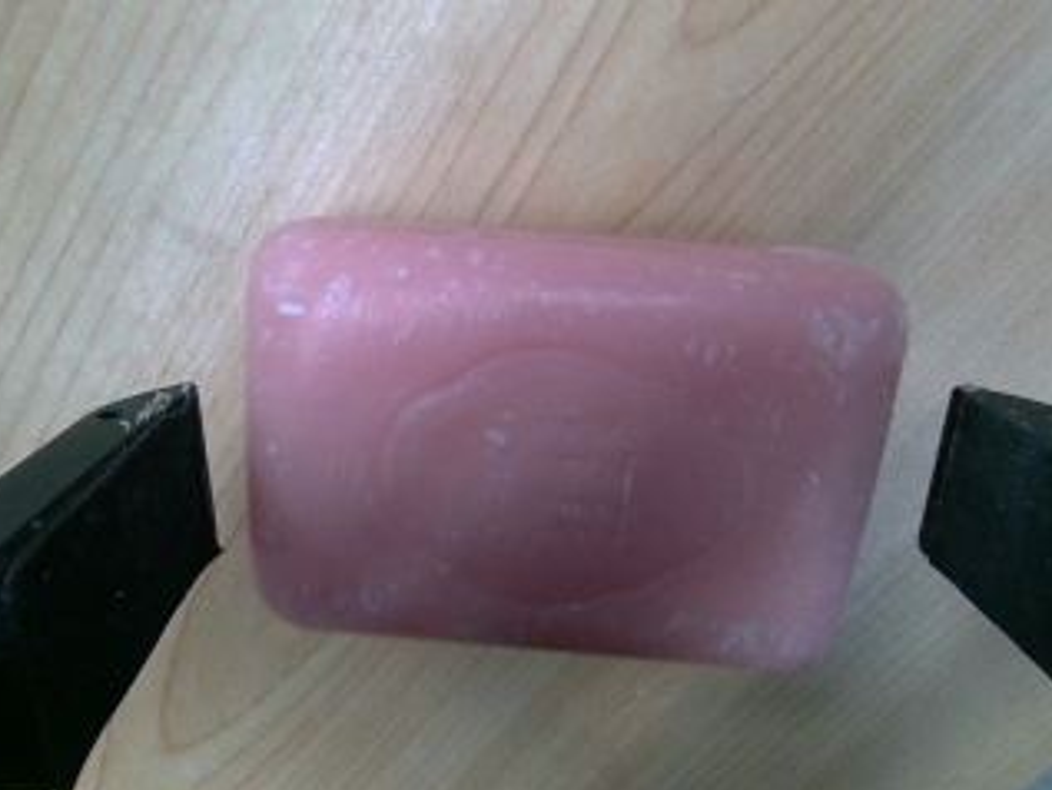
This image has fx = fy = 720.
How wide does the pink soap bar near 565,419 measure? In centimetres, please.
The pink soap bar near 565,419: about 4.1 cm.

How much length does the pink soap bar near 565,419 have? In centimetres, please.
That's around 6.0 cm.

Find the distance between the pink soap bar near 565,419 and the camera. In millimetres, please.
Roughly 65 mm from the viewpoint.

